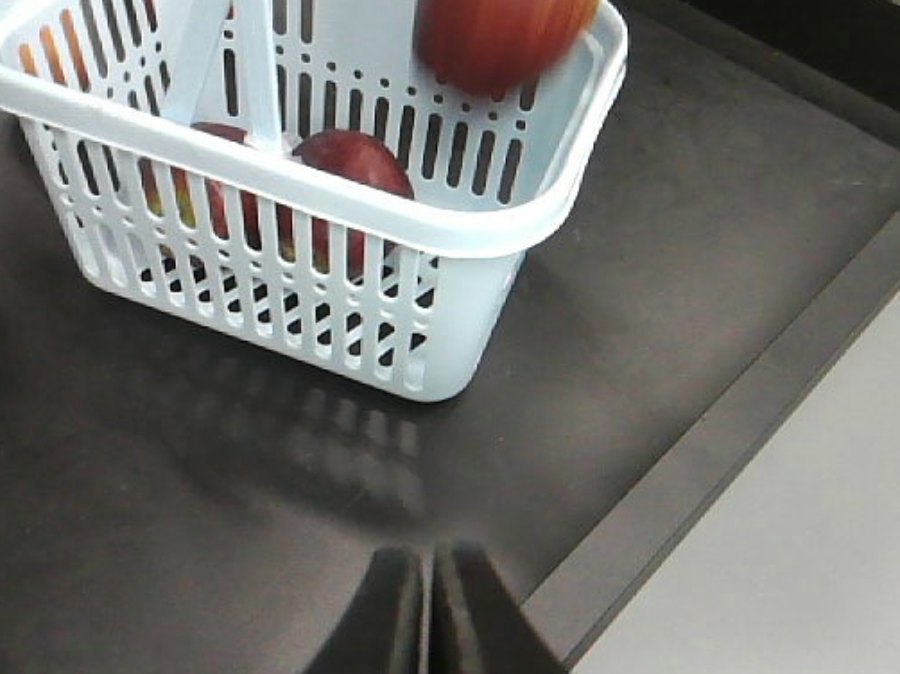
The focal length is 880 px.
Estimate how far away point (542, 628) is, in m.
0.323
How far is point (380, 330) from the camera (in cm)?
44.1
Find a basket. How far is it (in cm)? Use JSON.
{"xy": [180, 216], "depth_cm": 40.6}
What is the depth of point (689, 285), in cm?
54.2
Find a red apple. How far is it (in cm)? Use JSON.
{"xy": [486, 43], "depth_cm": 42.3}
